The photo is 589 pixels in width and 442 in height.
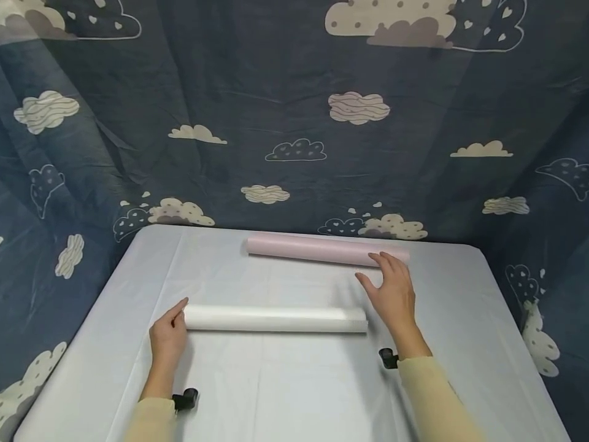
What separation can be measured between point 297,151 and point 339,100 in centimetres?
14.8

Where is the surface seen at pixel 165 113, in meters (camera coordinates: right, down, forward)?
(-0.272, -0.251, 0.620)

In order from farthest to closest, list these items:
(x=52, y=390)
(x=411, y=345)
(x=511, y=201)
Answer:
(x=511, y=201) > (x=52, y=390) > (x=411, y=345)

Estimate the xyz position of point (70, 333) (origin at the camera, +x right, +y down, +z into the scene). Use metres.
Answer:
(-0.478, 0.268, 0.626)

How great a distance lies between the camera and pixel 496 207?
0.768 m

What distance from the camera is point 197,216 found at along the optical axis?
0.861m

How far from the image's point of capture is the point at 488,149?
2.080ft

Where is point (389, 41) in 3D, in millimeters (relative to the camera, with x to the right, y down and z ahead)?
(155, -325, 487)

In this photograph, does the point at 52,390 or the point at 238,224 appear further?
the point at 238,224

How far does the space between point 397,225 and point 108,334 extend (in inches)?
30.00

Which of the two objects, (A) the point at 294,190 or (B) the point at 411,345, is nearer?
(B) the point at 411,345

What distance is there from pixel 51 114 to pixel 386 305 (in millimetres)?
741

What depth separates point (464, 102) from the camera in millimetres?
551

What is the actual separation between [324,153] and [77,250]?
0.585 metres

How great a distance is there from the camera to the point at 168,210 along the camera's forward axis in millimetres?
854

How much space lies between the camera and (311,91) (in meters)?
0.553

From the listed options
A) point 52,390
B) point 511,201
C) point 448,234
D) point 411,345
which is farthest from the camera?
point 448,234

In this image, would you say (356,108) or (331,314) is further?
(331,314)

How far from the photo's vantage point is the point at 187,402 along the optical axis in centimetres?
53.3

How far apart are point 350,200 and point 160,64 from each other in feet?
1.734

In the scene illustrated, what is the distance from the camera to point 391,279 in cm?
55.7

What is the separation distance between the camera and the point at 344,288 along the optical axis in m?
0.727

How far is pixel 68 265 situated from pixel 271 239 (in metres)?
0.450
